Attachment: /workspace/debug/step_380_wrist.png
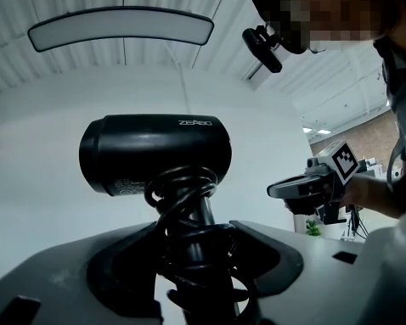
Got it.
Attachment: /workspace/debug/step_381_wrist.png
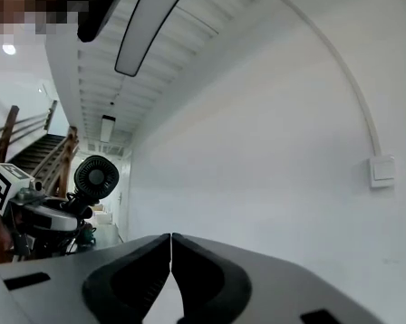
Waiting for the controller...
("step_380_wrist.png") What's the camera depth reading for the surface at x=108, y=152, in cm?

9.2 cm

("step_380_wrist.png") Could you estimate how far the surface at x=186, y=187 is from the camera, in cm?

10.4 cm

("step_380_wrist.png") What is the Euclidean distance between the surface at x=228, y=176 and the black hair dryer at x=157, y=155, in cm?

95.4 cm

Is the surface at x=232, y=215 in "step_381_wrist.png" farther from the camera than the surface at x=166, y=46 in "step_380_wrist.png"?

No

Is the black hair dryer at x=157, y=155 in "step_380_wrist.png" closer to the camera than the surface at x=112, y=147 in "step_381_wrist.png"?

Yes

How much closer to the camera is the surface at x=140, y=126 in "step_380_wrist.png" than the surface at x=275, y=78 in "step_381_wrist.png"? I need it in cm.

48.2 cm

